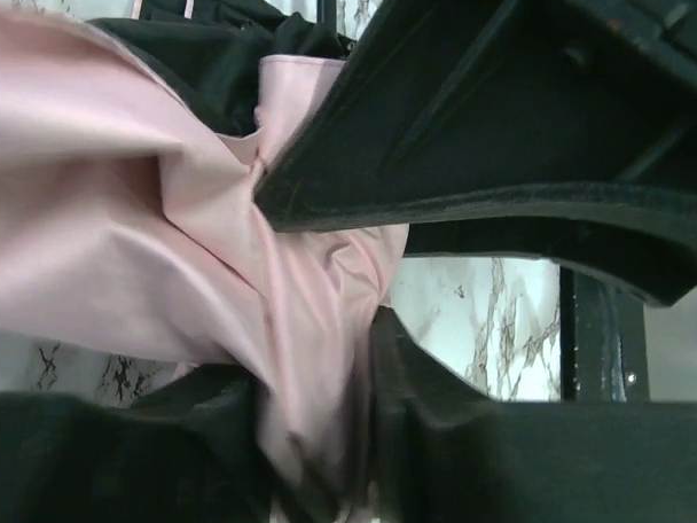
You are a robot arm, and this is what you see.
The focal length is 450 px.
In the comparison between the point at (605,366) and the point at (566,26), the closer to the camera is the point at (566,26).
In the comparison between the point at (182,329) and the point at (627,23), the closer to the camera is the point at (627,23).
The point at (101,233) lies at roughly 9.1cm from the camera.
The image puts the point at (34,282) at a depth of 9.0cm.
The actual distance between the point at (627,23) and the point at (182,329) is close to 10.4cm.
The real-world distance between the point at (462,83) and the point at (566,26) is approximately 2.1cm.
